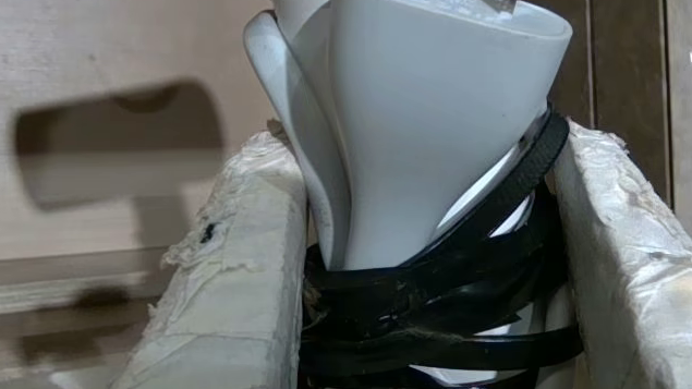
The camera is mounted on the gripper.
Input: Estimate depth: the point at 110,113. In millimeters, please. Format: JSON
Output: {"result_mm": 572}
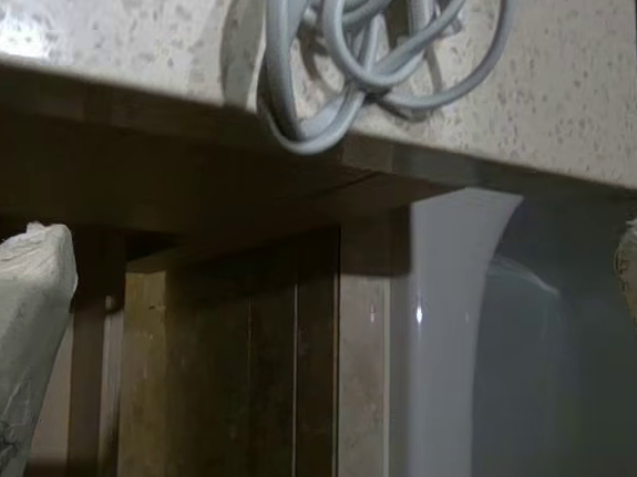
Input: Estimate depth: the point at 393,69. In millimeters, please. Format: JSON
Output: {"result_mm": 233}
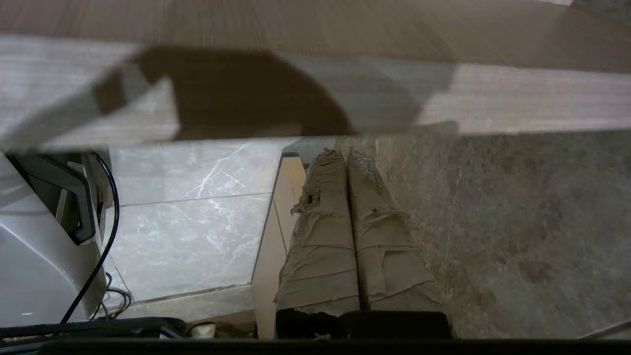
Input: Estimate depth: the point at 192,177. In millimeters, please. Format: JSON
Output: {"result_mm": 802}
